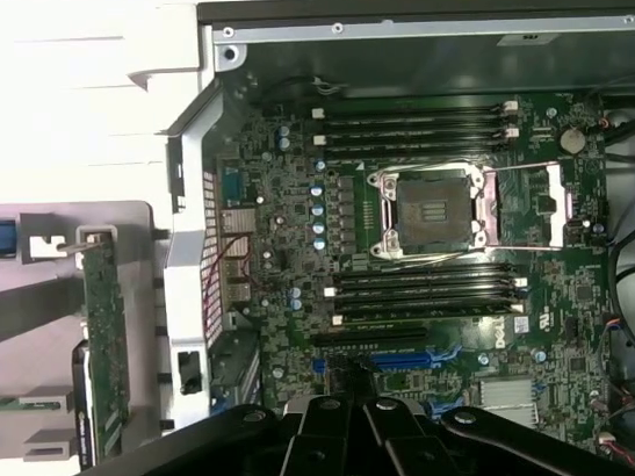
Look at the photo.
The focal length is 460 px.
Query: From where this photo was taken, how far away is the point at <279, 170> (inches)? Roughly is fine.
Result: Roughly 14 inches.
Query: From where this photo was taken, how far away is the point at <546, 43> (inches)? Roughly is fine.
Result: Roughly 10 inches.
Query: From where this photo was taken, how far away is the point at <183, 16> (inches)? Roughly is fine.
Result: Roughly 8 inches.
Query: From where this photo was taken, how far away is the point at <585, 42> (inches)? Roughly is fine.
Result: Roughly 9 inches.
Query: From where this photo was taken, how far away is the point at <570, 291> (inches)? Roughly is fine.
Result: Roughly 14 inches.
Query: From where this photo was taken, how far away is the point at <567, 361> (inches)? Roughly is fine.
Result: Roughly 14 inches.
